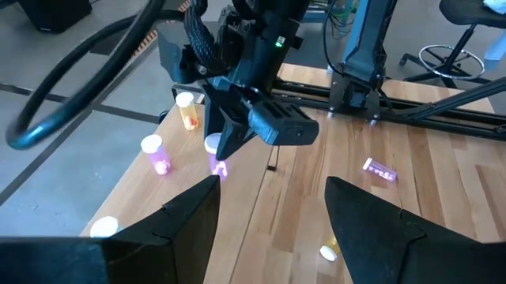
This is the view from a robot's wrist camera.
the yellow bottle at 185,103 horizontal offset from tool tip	Left 0.115 m
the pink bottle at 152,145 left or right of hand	Left
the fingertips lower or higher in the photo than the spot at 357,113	Lower
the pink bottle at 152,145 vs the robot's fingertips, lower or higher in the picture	Higher
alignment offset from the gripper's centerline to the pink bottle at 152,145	Left 0.144 m, down 0.059 m
